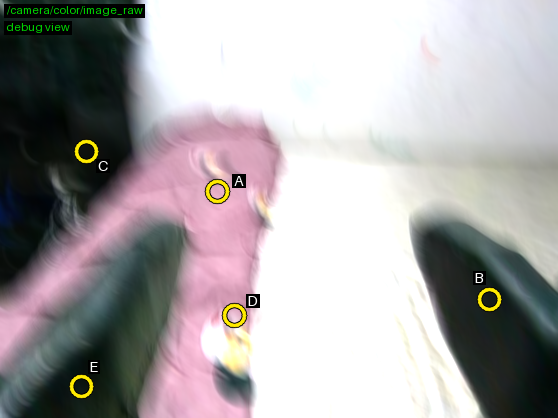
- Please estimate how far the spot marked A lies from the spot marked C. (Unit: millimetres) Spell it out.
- Four hundred forty-one millimetres.
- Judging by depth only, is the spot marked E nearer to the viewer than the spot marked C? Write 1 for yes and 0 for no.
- 1
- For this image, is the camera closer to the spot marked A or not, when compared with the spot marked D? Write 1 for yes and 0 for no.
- 0
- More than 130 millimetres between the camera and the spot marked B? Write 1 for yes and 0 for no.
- 0
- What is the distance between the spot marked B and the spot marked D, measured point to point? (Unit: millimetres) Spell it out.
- Five hundred thirty-one millimetres.
